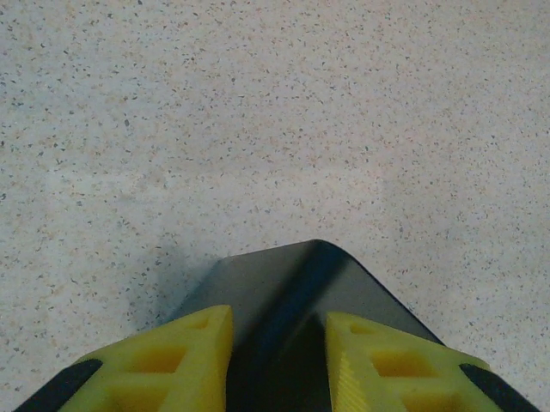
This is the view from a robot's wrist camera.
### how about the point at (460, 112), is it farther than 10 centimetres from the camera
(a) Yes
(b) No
a

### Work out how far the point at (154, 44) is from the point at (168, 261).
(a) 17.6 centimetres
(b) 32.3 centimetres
a

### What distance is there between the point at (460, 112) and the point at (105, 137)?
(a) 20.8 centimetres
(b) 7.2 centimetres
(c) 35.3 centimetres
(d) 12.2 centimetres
c

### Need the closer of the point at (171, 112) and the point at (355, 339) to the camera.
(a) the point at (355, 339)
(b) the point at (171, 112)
a

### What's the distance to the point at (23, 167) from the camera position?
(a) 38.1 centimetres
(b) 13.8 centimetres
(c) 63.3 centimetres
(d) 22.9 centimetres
d

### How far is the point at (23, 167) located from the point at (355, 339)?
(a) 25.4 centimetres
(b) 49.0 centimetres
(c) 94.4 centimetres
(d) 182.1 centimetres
a

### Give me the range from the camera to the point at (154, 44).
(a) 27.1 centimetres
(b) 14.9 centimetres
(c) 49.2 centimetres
a

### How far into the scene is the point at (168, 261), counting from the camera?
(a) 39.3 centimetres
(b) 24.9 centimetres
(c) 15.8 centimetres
b

